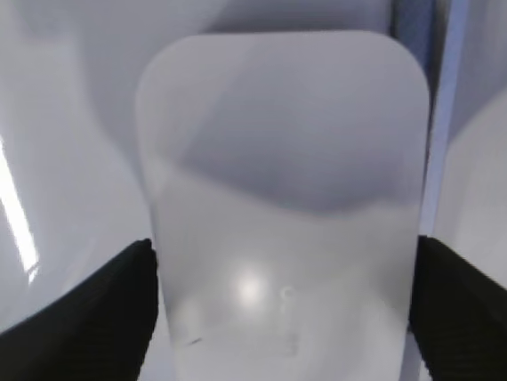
What about the white eraser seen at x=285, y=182, within 5 centimetres of the jaw tips?
yep
